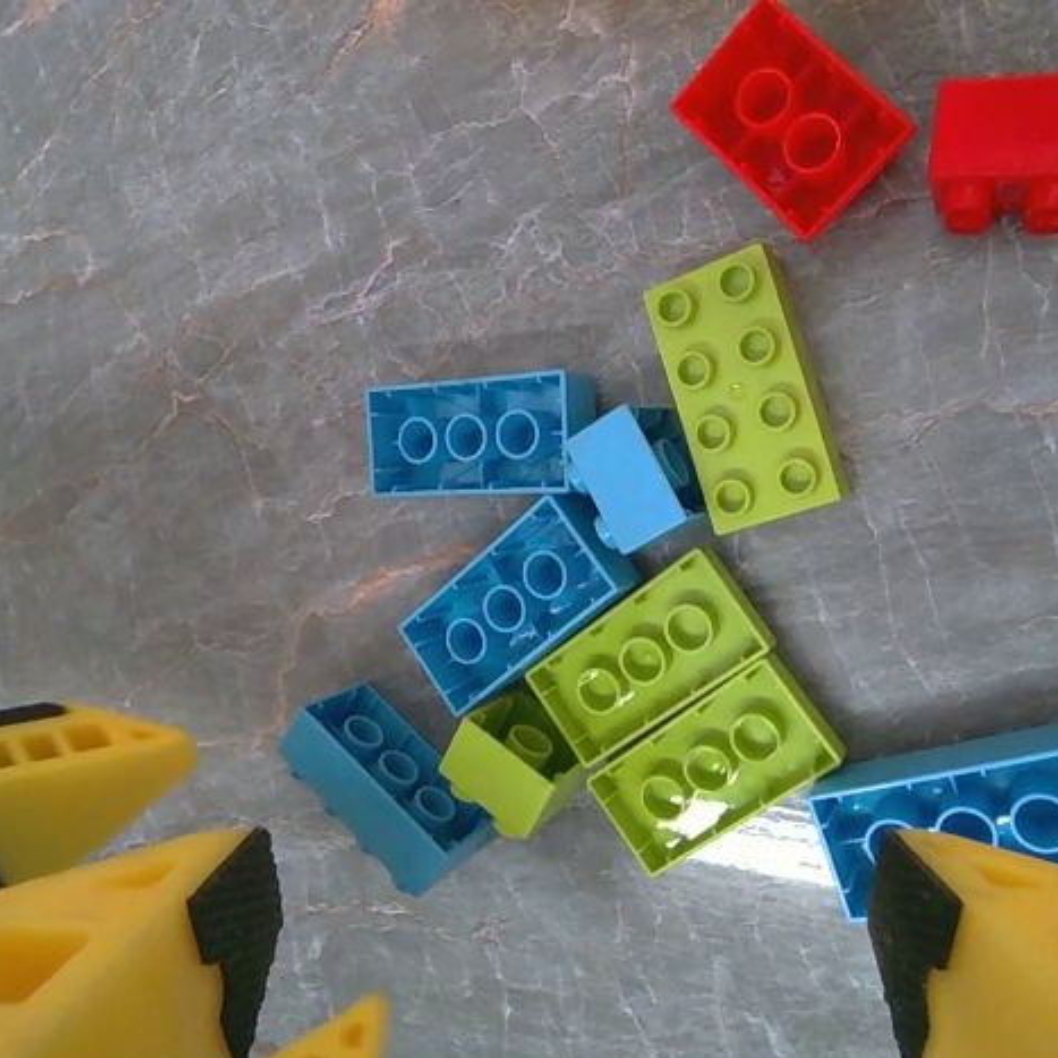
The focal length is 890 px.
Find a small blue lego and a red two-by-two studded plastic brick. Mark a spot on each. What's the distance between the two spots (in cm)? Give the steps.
Small blue lego: at (350, 746), depth ~ 26.7 cm
Red two-by-two studded plastic brick: at (773, 103), depth ~ 20.4 cm
Gap in the image plane ~ 19.9 cm
Depth gap = 26.7 - 20.4 = 6.3 cm
Total distance = sqrt(gap in the image plane**2 + depth gap**2) = sqrt(19.9**2 + 6.3**2) = 20.9 cm
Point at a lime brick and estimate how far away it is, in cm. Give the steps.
Location: (737, 368)
Edges: (707, 266), (784, 515)
Size in pixels = sqrt((784 - 707)**2 + (515 - 266)**2) = 261 px
Physical size ~ 6.3 cm
Distance = focal length * physical size / size in pixels = 890 * 6.3 / 261 = 21.5 cm
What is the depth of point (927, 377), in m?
0.211
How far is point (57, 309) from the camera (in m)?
0.343
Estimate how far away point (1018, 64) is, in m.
0.197
